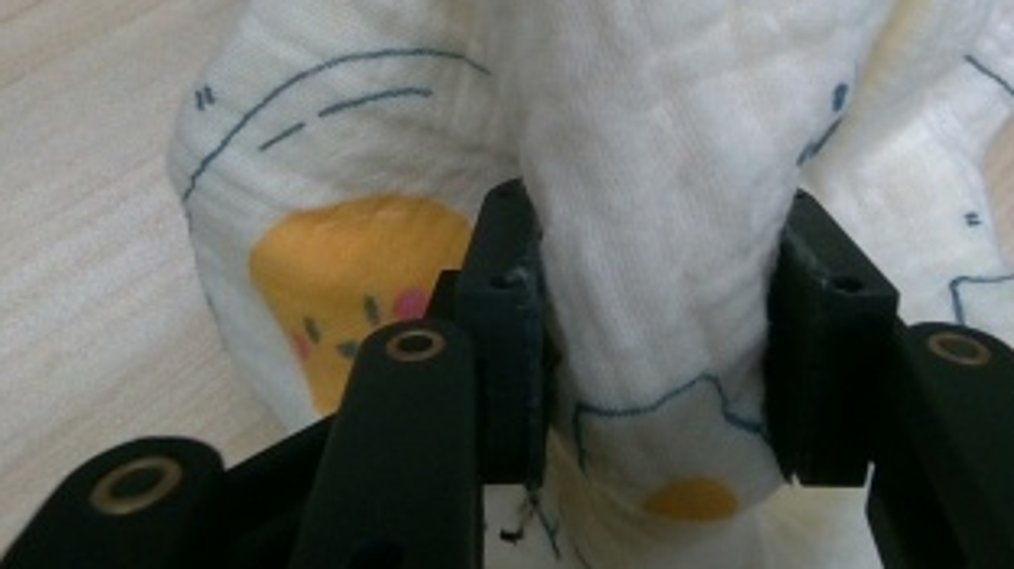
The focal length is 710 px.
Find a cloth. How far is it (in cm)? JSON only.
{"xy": [674, 4], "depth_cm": 7.7}
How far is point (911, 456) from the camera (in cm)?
6.6
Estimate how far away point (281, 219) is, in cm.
9.6
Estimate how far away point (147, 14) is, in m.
0.132
